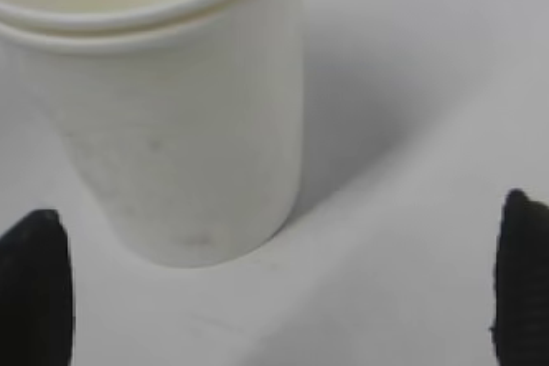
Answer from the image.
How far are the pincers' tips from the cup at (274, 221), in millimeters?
Around 82 millimeters, I'd say.
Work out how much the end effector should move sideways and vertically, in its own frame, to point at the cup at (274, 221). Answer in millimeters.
It's 1 millimeter to the left and 41 millimeters down.
